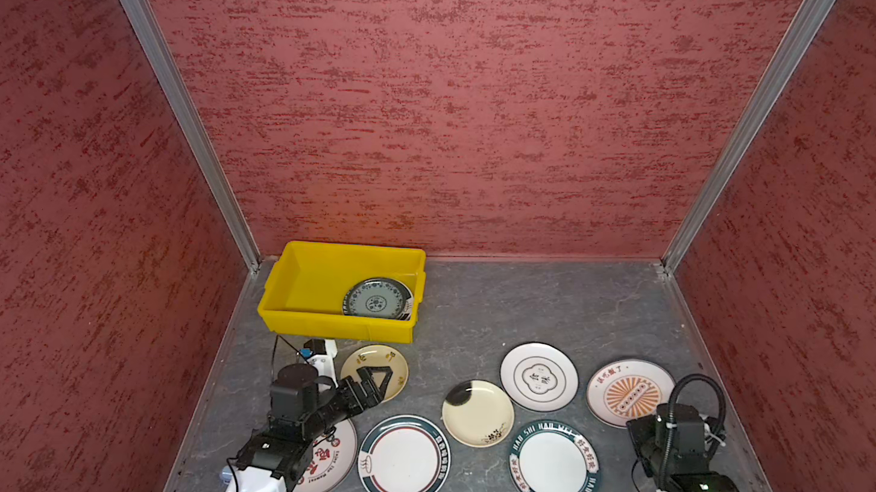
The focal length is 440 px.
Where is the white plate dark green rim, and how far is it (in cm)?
(405, 314), 109.7 cm
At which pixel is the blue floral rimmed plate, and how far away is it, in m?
(368, 297), 1.138 m
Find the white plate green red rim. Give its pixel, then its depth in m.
(404, 461), 0.869 m
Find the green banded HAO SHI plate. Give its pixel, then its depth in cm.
(554, 466), 87.4 cm
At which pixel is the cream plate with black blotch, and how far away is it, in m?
(475, 414), 0.938 m
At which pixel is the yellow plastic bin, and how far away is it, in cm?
(307, 284), 118.3 cm
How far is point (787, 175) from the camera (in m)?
0.87
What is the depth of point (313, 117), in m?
0.96
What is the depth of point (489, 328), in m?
1.10
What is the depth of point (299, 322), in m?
1.03
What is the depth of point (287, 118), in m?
0.96
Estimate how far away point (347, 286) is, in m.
1.18
